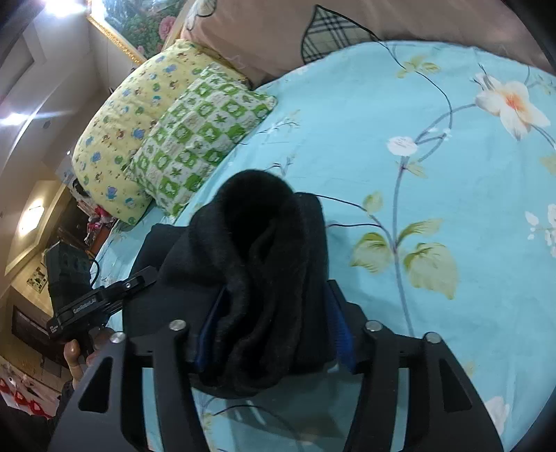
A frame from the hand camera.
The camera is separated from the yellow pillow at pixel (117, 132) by 16 in.
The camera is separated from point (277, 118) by 15 in.
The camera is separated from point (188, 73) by 17 in.
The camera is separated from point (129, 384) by 2 in.
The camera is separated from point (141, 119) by 17 in.
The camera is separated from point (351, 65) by 10 in.
